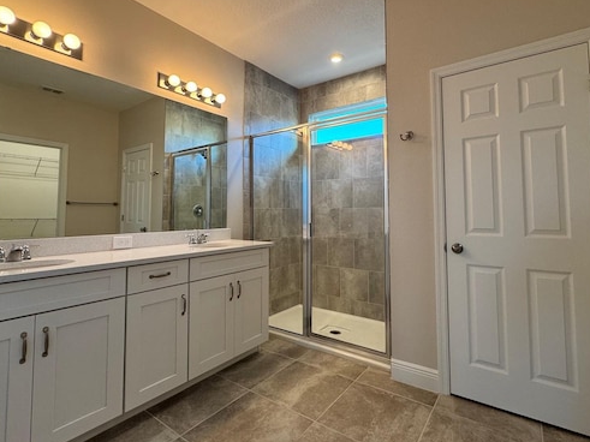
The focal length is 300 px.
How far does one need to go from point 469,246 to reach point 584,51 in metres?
1.15

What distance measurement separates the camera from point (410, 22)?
6.33ft

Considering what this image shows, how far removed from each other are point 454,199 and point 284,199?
6.05 ft

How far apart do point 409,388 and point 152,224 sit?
210 centimetres

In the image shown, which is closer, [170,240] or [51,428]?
[51,428]

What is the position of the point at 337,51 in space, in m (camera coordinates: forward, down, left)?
(2.76, -1.64, -0.41)

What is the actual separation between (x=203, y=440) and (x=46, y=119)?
1979mm

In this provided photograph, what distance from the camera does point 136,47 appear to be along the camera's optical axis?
2.13 m

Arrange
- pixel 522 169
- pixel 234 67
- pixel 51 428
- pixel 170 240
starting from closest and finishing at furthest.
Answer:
pixel 51 428 → pixel 522 169 → pixel 170 240 → pixel 234 67

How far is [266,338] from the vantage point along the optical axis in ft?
7.94

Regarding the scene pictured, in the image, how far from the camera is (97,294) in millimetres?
1450

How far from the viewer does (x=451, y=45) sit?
1784mm

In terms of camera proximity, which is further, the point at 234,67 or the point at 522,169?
the point at 234,67

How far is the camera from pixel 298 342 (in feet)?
8.88

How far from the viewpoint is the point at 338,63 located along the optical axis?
9.83 ft

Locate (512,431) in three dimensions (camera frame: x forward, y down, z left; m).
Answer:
(1.60, 1.06, -1.11)

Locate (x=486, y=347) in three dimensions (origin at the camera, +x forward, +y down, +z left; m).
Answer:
(1.78, 0.72, -1.10)

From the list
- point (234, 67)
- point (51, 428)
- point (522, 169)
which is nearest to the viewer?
point (51, 428)

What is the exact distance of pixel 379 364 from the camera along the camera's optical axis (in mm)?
2265

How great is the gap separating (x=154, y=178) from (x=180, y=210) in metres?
0.34

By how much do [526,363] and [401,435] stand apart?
2.56 feet

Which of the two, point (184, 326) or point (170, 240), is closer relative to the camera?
point (184, 326)

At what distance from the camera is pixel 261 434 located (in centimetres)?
159
